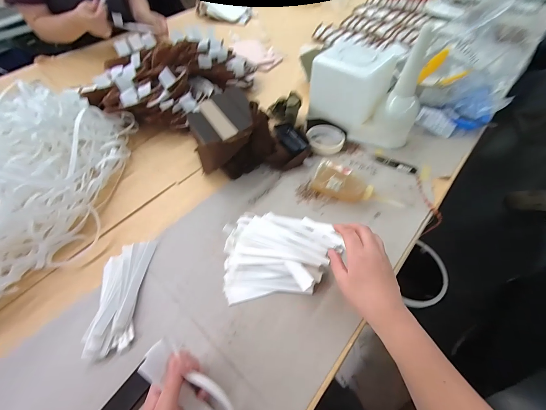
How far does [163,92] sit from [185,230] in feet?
1.119

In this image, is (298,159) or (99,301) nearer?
(99,301)

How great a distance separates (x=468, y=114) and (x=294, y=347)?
2.245 feet

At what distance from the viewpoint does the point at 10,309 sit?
1.303 ft

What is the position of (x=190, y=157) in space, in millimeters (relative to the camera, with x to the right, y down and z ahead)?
(-200, -116, 604)

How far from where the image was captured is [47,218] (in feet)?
1.487

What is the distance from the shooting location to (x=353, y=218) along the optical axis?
485 millimetres

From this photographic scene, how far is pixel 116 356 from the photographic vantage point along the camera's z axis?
357mm

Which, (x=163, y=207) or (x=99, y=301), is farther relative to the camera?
(x=163, y=207)

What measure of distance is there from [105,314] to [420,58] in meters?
0.704

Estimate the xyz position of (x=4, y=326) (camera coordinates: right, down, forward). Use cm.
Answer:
(-41.7, 18.9, 38.5)

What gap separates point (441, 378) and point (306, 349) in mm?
162

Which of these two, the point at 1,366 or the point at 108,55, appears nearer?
the point at 1,366

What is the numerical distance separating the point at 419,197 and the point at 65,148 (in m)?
0.752

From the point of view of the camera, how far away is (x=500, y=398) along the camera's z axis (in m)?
1.001

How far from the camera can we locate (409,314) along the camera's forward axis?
0.305 m

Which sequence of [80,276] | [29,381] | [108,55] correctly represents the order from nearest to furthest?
[29,381] < [80,276] < [108,55]

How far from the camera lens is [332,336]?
36.4cm

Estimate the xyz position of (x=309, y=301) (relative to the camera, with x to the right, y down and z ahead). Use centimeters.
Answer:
(5.7, 15.3, 39.2)

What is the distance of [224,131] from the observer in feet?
1.635

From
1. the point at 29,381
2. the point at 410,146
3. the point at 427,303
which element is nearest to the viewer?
the point at 29,381

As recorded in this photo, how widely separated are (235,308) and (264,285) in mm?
58

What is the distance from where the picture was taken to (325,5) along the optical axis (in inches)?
46.07
